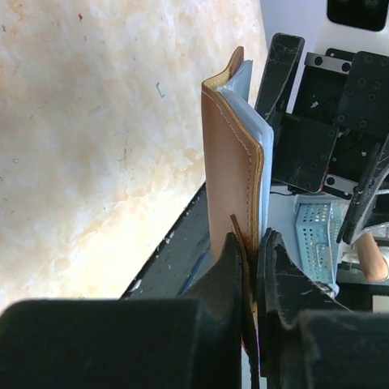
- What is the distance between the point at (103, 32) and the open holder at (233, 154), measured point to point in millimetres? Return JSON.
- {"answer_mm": 206}
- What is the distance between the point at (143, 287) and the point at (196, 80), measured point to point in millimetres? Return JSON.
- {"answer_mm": 240}
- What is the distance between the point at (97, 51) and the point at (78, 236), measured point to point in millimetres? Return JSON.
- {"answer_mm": 137}
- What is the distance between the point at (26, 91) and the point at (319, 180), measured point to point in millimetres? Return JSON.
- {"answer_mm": 193}
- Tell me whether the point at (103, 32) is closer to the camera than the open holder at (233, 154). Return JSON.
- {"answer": false}
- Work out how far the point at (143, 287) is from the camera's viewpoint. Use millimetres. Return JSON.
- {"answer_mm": 321}
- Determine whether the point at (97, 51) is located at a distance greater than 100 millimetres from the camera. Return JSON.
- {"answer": true}
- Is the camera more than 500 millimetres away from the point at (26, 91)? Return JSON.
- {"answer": false}
